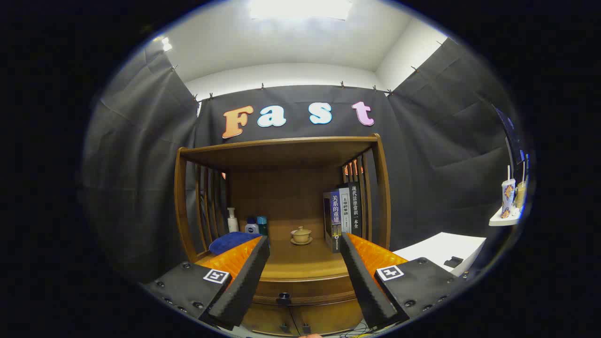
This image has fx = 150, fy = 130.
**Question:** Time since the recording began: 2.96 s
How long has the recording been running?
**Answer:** 2.96 s

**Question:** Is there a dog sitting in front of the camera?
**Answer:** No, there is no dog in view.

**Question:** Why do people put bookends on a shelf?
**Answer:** They keep a row of books standing upright so they don't topple over.

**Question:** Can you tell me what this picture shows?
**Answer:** A wide-angle view past two dark gripper fingers with orange parts shows a wooden cabinet holding books and small items, with dark sheets hung around it and colorful letters above.

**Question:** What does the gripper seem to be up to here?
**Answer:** Possibly handling items in a cabinet

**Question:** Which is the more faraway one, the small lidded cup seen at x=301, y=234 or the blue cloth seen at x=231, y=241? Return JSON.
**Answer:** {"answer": "small lidded cup"}

